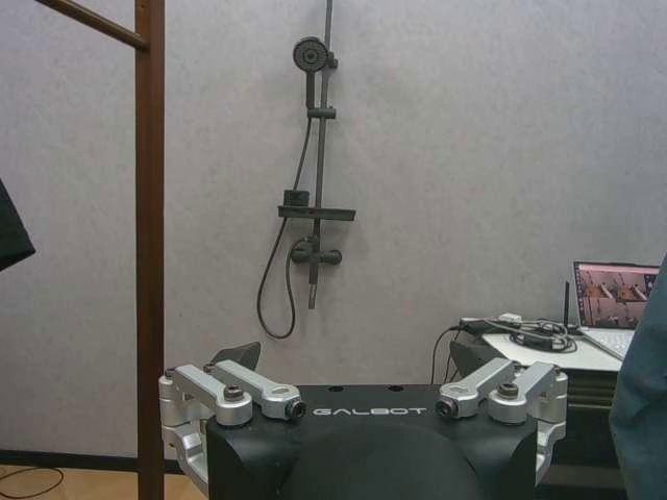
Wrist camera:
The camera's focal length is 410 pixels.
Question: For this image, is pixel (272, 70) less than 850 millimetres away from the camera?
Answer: no

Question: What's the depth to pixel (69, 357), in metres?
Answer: Around 1.658 metres.

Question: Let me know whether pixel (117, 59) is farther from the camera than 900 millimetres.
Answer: yes

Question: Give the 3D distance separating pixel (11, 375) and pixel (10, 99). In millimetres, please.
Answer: 1103 millimetres

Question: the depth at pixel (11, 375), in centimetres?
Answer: About 167.1 centimetres.

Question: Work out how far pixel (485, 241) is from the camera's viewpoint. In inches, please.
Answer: 62.1 inches or so.

